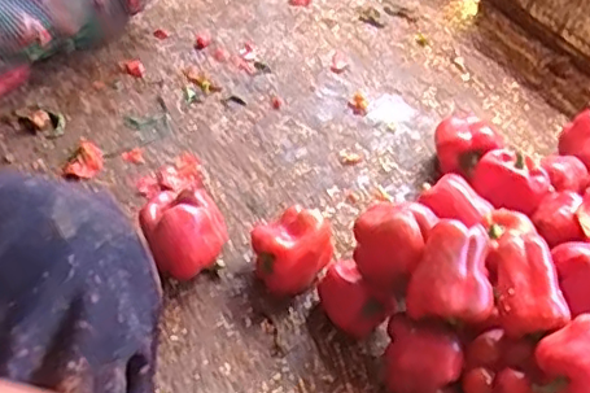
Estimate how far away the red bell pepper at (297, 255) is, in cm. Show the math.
Edges: (292, 205), (292, 295)
Physical span ≈ 10.2 cm
Apparent span = 295 − 205 = 90 px
Focal length ≈ 740 px
Distance from the camera = focal length × physical span / apparent span = 740 × 10.2 / 90 = 83.9 cm
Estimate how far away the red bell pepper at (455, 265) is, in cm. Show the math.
Edges: (450, 219), (450, 320)
Physical span ≈ 10.0 cm
Apparent span = 320 − 219 = 101 px
Distance from the camera = focal length × physical span / apparent span = 740 × 10.0 / 101 = 73.3 cm
